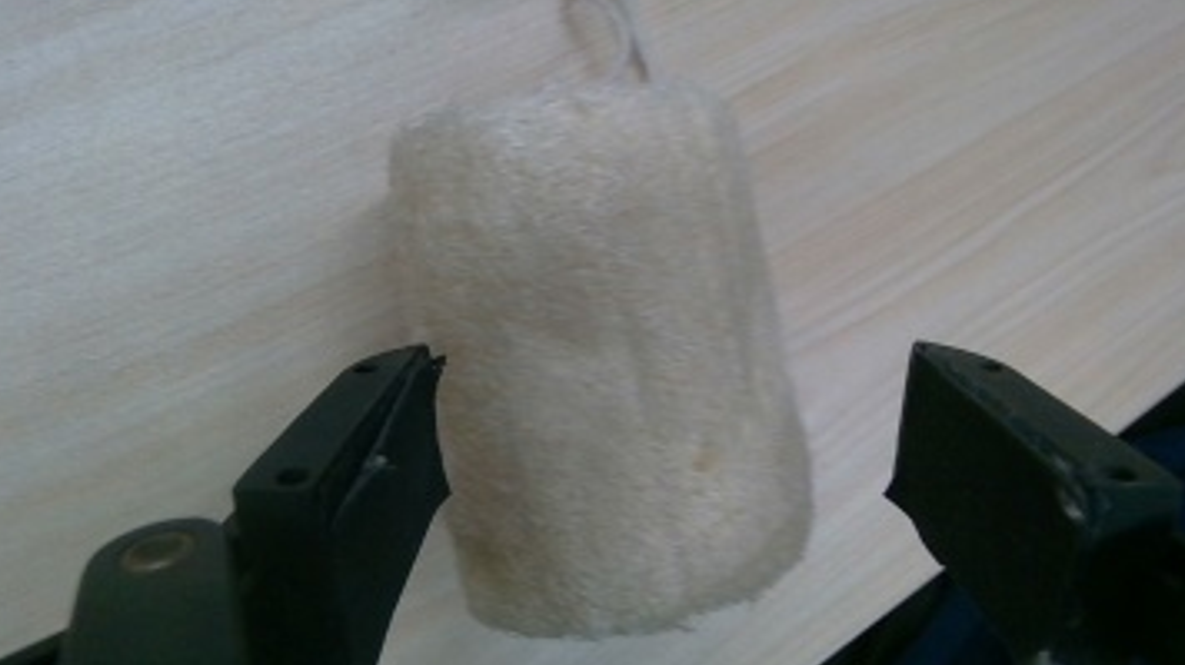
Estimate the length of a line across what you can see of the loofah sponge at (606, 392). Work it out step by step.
Actual span ≈ 7.6 cm
Endpoints: (539, 92), (660, 631)
Apparent span = √((660 − 539)² + (631 − 92)²) = 552 px
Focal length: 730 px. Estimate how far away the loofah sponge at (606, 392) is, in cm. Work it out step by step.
Distance from the camera = focal length × actual span ÷ apparent span = 730 × 7.6 ÷ 552 = 10.1 cm
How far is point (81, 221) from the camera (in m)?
0.12
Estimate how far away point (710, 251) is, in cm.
10.3
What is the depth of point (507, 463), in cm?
10.2
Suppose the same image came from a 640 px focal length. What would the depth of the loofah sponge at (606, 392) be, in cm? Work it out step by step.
Distance from the camera = focal length × actual span ÷ apparent span = 640 × 7.6 ÷ 552 = 8.8 cm
